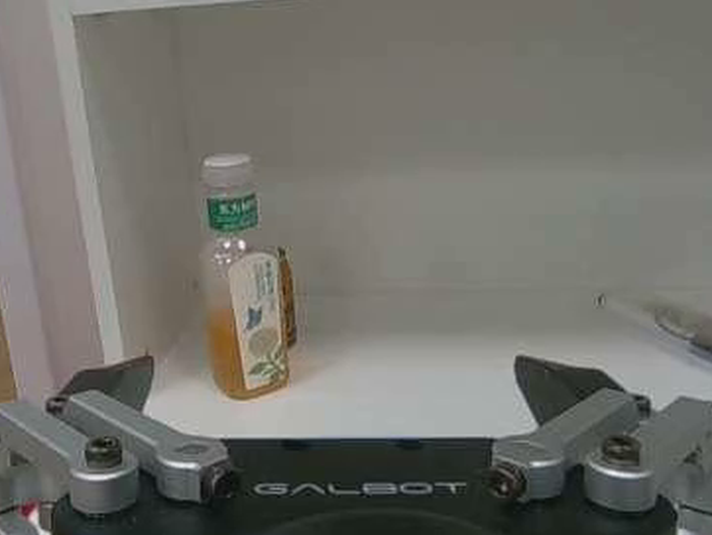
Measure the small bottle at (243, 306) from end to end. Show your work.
Real span ≈ 20.0 cm
Endpoints: (232, 156), (251, 398)
Span in pixels = sqrt((251 - 232)^2 + (398 - 156)^2) = 243 px
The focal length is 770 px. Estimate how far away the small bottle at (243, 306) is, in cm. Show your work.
Distance = focal length * real span / span in pixels = 770 * 20.0 / 243 = 63.4 cm
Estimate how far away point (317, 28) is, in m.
0.768
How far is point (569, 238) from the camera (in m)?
0.784
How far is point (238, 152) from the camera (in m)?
0.814
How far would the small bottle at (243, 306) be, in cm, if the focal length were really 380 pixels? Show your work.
Distance = focal length * real span / span in pixels = 380 * 20.0 / 243 = 31.3 cm
